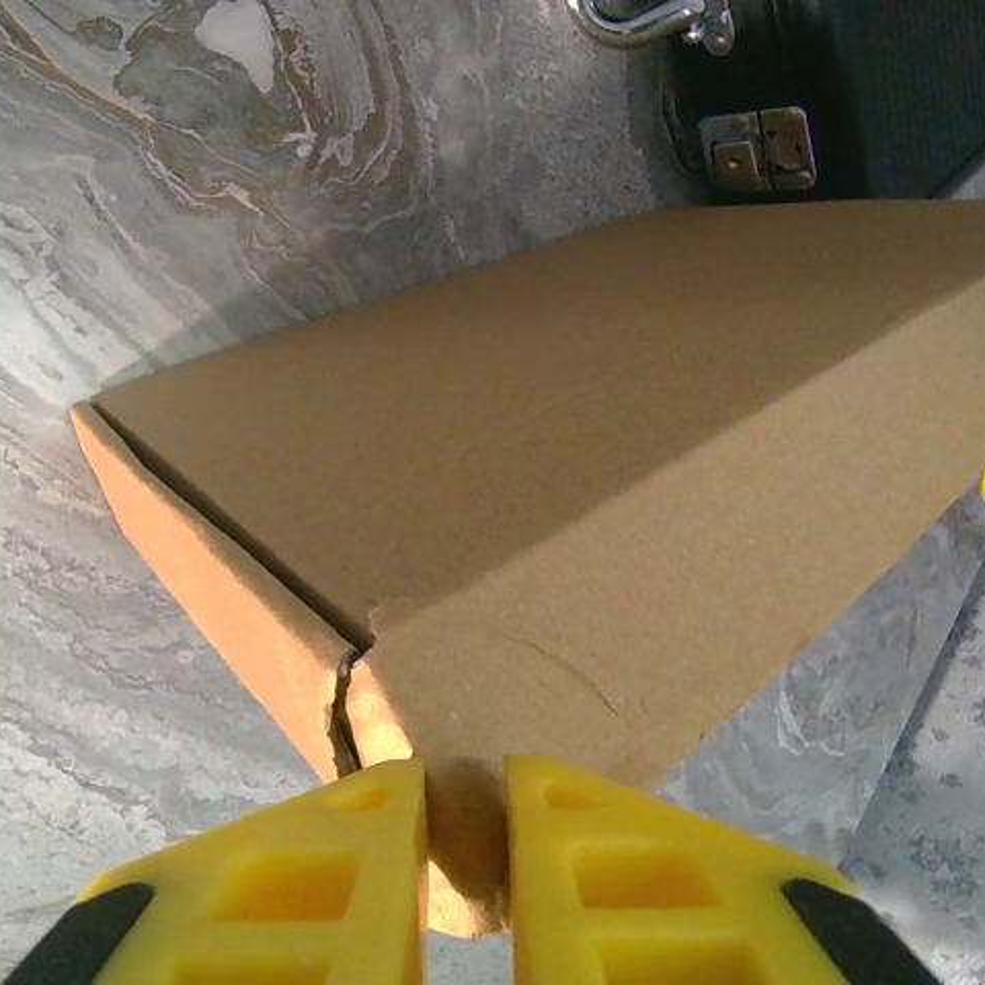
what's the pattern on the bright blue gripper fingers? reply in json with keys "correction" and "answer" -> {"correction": "the gripper fingers are yellow, not bright blue", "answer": "they're plain yellow with rectangular cutouts rather than a printed pattern"}
In the left-right direction, how far is the paper box at (x=643, y=473) from the fingers (mm)? Digits only. Use signs: + is right. -> 24
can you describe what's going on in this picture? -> a yellow two-fingered gripper is at the edge of a brown cardboard box, which sits at an angle on a grey marbled surface. the box has a split at its near corner. behind it, at the top right, is part of a dark case-like object with shiny metal hardware.
Where is the paper box at (x=643, y=473) vertically relative to where my hand is pointing, in the wrist camera image (mm)? Digits only. Use signs: + is up. -> 29
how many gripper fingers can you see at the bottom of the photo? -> two
